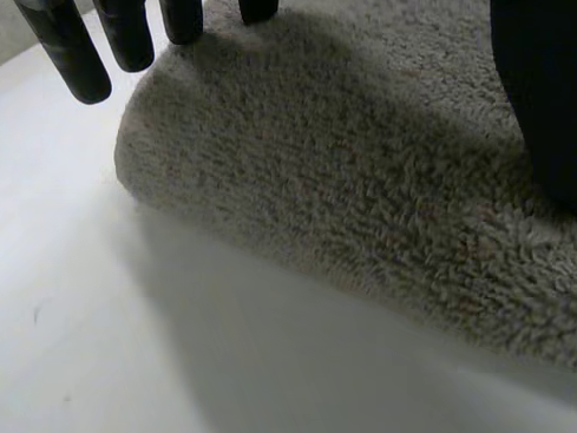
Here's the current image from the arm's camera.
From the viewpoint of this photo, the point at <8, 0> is 0.55 meters away.
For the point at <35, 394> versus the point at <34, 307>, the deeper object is the point at <34, 307>.
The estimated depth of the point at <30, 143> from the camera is 0.30 meters.
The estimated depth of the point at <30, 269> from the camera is 0.20 meters.
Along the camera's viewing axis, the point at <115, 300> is 0.17 meters out.
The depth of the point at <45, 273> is 0.19 meters.
